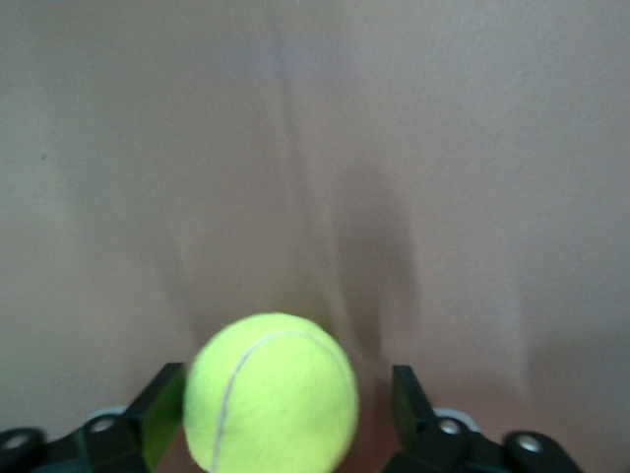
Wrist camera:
Input: The gripper tips — how far from the ball at 270,391 in centimetres? Roughly is fine.
Output: 4 cm
